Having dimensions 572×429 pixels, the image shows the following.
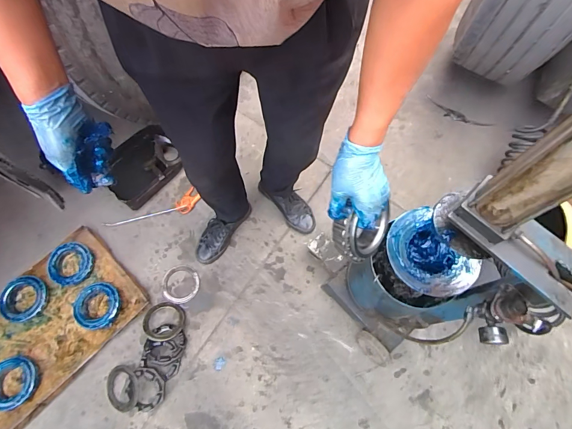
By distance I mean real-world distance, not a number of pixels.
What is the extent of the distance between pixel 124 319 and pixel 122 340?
63mm

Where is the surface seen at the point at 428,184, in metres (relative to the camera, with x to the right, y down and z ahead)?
(0.523, -0.112, 1.269)

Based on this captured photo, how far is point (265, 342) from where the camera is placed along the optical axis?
105.4 cm

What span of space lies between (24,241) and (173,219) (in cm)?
51.1

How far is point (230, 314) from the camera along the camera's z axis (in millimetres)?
1075

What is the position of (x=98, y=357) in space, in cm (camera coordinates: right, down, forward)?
(-57.2, 43.6, 102.2)

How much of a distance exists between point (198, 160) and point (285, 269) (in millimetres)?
570

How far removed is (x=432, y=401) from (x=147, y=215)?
1.079m

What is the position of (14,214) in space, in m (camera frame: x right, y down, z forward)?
(-0.967, -0.001, 1.170)

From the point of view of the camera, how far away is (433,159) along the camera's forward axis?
1.344m

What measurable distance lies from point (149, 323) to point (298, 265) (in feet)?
1.641

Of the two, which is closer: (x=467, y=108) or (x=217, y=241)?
(x=217, y=241)

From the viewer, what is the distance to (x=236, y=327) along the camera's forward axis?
1.063 metres

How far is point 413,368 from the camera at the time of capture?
3.392ft

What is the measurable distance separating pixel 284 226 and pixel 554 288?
2.630ft

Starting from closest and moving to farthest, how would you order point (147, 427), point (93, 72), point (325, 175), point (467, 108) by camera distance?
point (93, 72) → point (147, 427) → point (325, 175) → point (467, 108)

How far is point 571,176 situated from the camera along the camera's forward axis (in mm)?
367

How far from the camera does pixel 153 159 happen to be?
1229mm

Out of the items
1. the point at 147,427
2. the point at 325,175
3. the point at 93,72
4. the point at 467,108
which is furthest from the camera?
the point at 467,108

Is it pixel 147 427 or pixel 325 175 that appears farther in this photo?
pixel 325 175

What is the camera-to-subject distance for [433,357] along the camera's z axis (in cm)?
105.1

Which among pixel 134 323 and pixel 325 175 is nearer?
pixel 134 323

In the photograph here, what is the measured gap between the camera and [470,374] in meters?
1.038
